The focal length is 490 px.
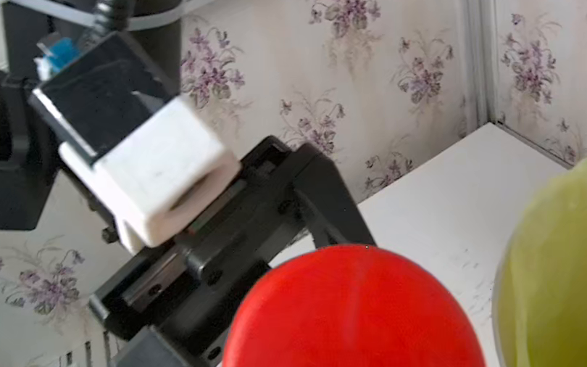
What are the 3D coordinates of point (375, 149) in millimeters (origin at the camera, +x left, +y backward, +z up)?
(-150, -852, 55)

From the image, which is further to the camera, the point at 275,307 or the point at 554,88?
the point at 554,88

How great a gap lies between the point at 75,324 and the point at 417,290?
77.4 cm

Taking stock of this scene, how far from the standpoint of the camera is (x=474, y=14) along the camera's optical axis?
0.777 metres

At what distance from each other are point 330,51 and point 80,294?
505mm

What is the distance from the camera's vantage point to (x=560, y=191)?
1.010 ft

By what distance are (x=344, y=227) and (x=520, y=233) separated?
14.8cm

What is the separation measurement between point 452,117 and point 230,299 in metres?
0.763

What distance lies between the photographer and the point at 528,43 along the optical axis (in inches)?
28.45

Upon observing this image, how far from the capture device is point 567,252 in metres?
0.310

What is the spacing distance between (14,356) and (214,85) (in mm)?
481

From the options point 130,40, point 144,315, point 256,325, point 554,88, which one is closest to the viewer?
point 256,325

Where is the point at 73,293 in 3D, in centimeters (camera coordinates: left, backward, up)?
(32.0, -75.5, -15.2)

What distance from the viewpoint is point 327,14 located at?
0.713 metres

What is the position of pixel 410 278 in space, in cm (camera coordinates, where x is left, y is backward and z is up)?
(-2.9, -11.7, -2.2)

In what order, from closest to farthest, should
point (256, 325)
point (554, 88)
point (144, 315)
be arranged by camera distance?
point (256, 325) < point (144, 315) < point (554, 88)

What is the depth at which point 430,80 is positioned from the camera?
832mm

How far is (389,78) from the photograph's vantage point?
2.623ft

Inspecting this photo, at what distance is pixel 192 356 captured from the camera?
0.643ft

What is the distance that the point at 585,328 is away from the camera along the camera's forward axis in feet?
1.154

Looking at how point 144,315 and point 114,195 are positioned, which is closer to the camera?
point 114,195

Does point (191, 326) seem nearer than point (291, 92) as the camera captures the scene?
Yes

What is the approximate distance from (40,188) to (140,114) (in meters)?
0.133
